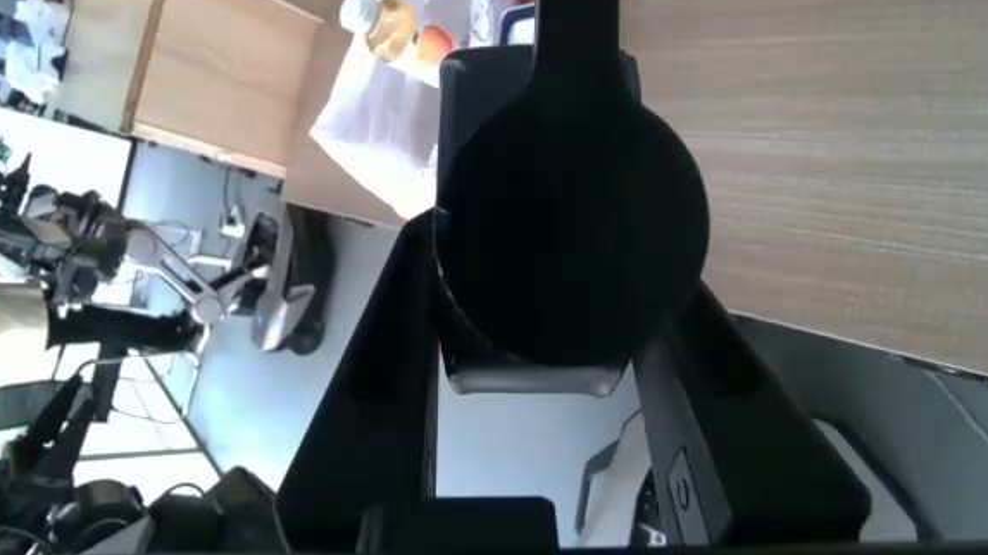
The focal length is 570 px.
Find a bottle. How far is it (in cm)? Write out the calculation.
Position in the image: (407, 43)
Edges: (380, 59), (414, 7)
Apparent size = √((414 - 380)² + (59 - 7)²) = 62 px
True size ≈ 6.1 cm
Distance from the camera = focal length × true size / apparent size = 570 × 6.1 / 62 = 56.1 cm
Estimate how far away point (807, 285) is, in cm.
37.7
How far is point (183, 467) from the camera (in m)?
2.726
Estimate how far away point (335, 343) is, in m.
2.185
